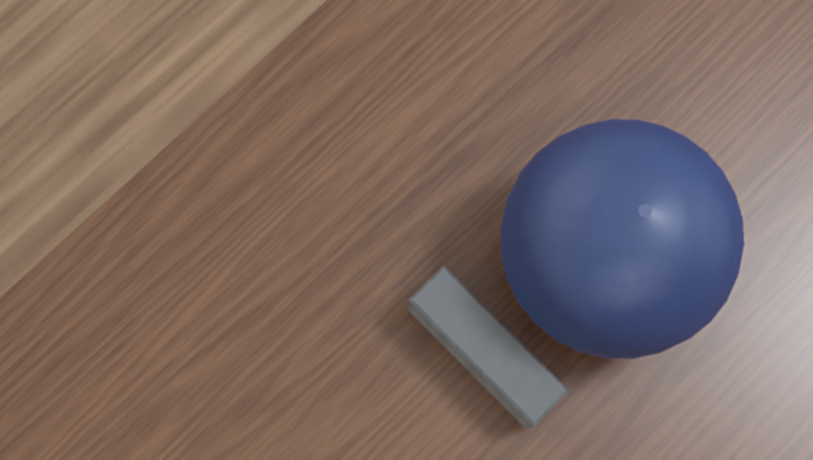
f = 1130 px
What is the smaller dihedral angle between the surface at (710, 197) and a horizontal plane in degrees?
approx. 37 degrees
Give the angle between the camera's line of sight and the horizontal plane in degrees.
approx. 77 degrees
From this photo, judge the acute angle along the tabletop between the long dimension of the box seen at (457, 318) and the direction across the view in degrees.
approx. 45 degrees
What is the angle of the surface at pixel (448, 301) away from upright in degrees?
approx. 90 degrees
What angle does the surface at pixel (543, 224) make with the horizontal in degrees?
approx. 50 degrees
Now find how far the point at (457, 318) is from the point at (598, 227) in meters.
approx. 0.06 meters
